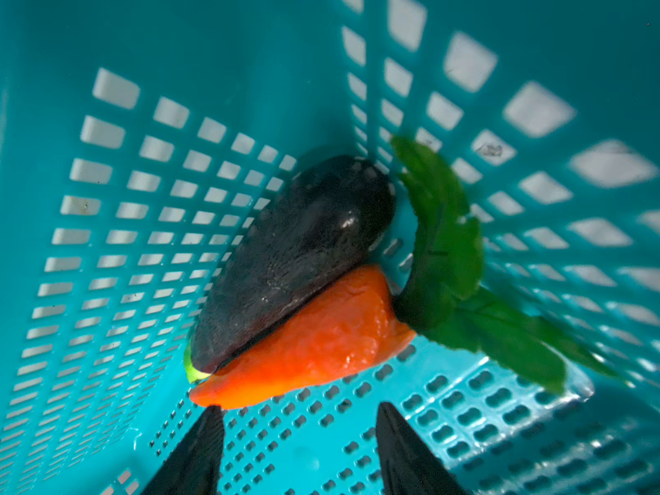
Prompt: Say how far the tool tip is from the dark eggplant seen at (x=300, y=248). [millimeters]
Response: 55 mm from the fingertips.

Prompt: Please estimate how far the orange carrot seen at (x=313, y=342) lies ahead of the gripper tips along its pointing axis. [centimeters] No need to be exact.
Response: Close to 2 cm.

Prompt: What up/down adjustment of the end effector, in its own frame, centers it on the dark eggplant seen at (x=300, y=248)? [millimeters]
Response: The gripper should go 44 mm up.

